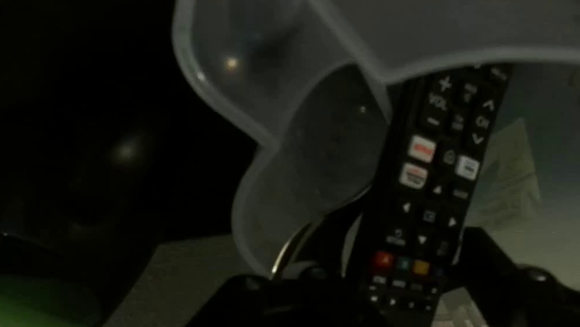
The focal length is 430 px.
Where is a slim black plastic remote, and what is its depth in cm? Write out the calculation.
Pixel: (430, 199)
Edge pixels: (372, 180), (468, 207)
Apparent span = √((468 - 372)² + (207 - 180)²) = 100 px
Real span ≈ 3.8 cm
Distance from the camera = focal length · real span / apparent span = 430 · 3.8 / 100 = 16.3 cm
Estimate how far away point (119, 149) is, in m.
0.207
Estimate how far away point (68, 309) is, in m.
0.205
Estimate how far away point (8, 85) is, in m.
0.235
